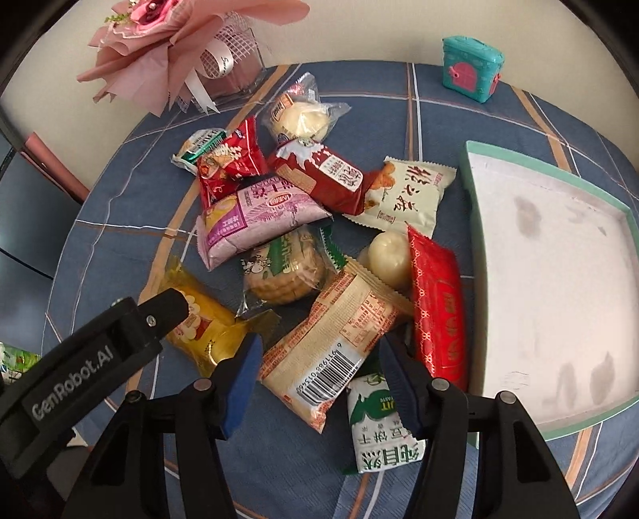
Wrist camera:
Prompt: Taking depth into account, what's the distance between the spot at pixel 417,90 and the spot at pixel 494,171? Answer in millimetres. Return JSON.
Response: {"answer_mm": 164}

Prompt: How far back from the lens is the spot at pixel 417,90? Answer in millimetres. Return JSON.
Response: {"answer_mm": 239}

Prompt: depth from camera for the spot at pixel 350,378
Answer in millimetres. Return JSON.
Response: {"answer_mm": 120}

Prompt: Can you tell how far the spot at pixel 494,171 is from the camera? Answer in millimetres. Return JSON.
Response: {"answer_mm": 175}

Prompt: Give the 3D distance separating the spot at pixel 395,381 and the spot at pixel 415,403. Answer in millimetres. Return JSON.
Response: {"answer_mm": 19}

